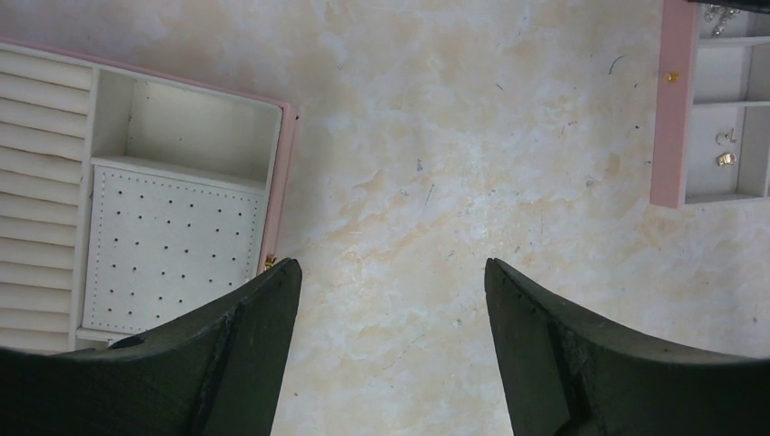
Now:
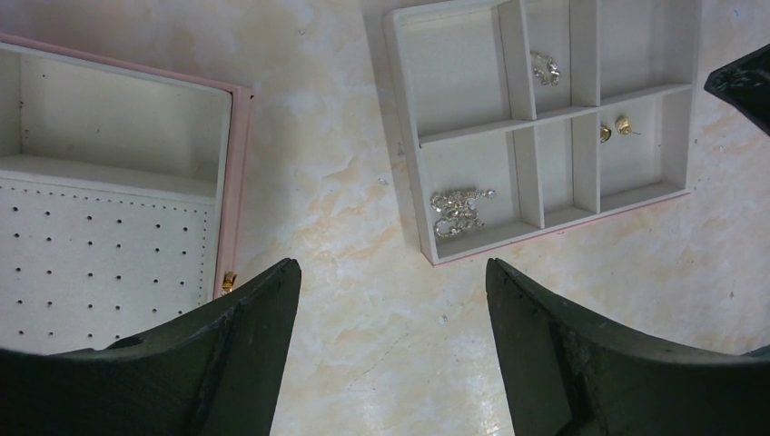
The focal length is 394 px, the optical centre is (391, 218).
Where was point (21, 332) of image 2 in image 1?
[111, 291]
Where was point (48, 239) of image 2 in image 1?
[139, 217]
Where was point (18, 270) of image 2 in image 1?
[116, 240]
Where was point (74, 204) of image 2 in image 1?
[160, 190]
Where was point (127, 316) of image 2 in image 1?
[190, 284]
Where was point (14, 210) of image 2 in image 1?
[119, 193]
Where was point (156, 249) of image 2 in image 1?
[216, 229]
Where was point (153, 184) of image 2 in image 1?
[219, 178]
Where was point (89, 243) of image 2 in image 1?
[168, 222]
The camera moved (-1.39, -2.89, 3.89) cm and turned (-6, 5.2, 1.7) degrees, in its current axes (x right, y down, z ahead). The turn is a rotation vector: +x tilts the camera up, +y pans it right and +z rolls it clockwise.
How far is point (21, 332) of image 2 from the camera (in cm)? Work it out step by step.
Match in image 1: (111, 291)
Lens distortion: small
Without the rotation = (111, 291) rotated by (6, -5.2, -1.7) degrees = (60, 262)
Disparity in y = 262 − 332 = -70 px
Pixels from centre = 262 − 218 = 44 px
Depth = (focal length × move down − pixels from centre × move ahead) / disparity = (394 × (-2.89) − 44 × 3.89) / (-70) = (-1138.66 − 171.16) / (-70) = -1309.82 / (-70) = 18.7 cm
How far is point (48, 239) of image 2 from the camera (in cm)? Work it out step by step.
Match in image 1: (139, 217)
Lens distortion: small
Without the rotation = (139, 217) rotated by (6, -5.2, -1.7) degrees = (83, 183)
Disparity in y = 183 − 239 = -56 px
Pixels from centre = 183 − 218 = -35 px
Depth = (focal length × move down − pixels from centre × move ahead) / disparity = (394 × (-2.89) − (-35) × 3.89) / (-56) = (-1138.66 − (-136.15)) / (-56) = -1002.51 / (-56) = 17.9 cm
